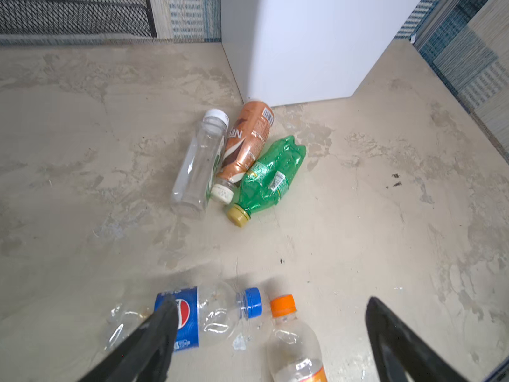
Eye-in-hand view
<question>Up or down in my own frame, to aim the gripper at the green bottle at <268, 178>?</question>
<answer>Down.</answer>
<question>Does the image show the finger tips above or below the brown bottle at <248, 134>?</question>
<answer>Below.</answer>
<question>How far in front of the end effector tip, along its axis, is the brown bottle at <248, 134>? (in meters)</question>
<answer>About 0.260m.</answer>
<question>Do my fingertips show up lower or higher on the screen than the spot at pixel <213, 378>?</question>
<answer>Higher.</answer>
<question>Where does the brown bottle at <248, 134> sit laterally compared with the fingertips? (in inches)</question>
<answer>1.2in left.</answer>
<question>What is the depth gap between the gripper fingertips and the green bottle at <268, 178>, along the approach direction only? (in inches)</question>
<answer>About 9.3in.</answer>
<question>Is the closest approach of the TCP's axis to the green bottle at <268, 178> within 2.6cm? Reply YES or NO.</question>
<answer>NO.</answer>
